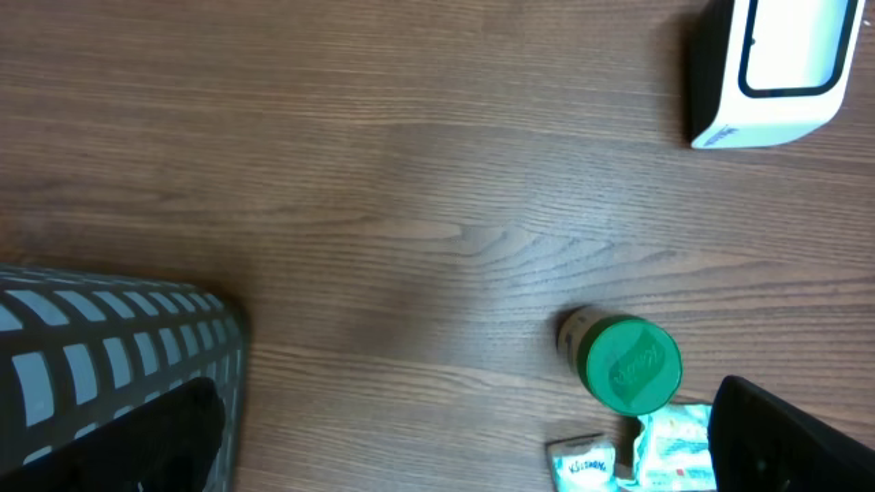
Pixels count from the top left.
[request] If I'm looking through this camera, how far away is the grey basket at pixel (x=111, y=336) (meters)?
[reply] 0.202 m
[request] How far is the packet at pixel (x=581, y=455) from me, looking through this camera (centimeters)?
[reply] 35.3 cm
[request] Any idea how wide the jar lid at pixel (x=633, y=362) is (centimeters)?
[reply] 6.5 cm
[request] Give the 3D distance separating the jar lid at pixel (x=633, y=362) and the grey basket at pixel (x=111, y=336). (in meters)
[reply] 0.299 m
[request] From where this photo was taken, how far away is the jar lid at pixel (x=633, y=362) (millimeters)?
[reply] 297 mm
